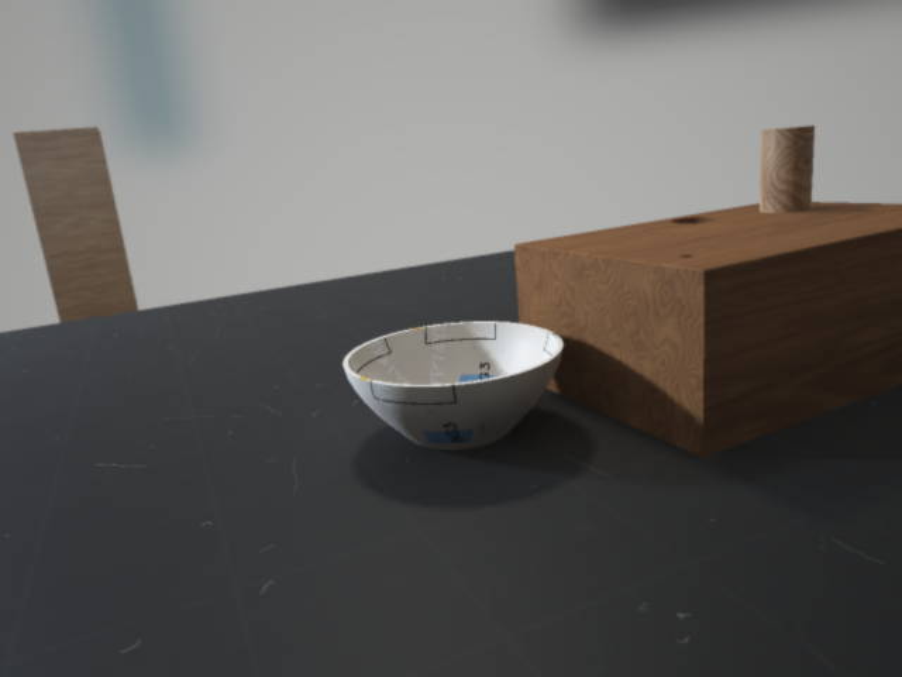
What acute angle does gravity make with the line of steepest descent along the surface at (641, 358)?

0 deg.

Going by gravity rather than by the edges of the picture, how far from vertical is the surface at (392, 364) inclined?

29 deg.

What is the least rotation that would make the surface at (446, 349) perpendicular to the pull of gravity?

62 deg.

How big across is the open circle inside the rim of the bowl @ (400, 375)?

91 millimeters.

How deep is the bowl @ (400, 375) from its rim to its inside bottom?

30 millimeters.

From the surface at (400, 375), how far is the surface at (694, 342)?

138 millimeters.

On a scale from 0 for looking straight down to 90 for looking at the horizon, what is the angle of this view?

75 deg.

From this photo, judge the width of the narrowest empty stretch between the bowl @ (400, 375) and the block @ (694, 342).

12 millimeters.

